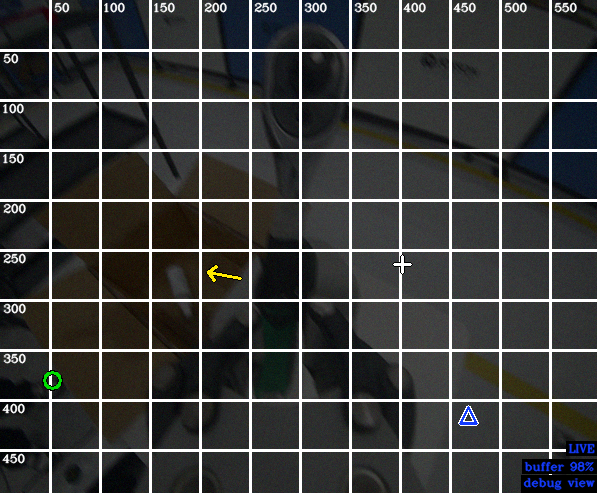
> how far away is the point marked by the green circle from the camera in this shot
The point marked by the green circle sits about 915 millimetres away.
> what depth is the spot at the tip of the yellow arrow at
575 millimetres from the camera.
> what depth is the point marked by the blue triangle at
892 millimetres from the camera.
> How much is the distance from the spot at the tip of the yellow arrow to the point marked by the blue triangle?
Just about 1197 millimetres.
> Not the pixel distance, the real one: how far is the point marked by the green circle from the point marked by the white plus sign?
Straight line: 1805 millimetres.
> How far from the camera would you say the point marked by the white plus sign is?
Estimated at 1305 millimetres.
